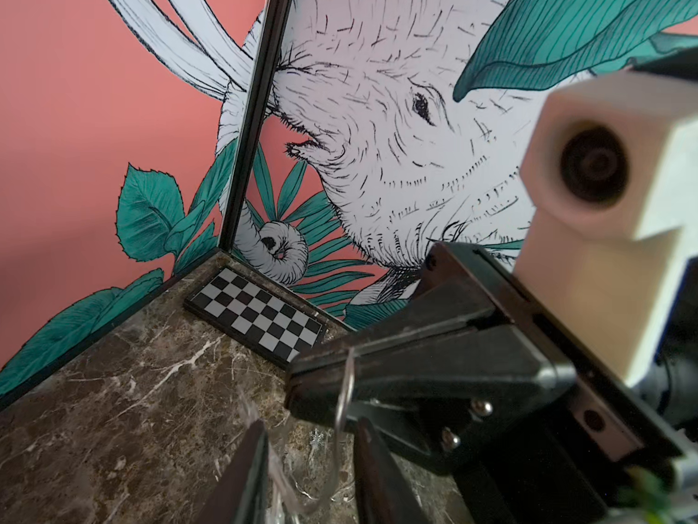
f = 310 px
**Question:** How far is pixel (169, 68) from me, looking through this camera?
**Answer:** 42.6 cm

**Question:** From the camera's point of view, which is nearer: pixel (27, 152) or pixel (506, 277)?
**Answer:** pixel (506, 277)

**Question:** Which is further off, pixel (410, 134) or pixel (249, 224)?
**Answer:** pixel (249, 224)

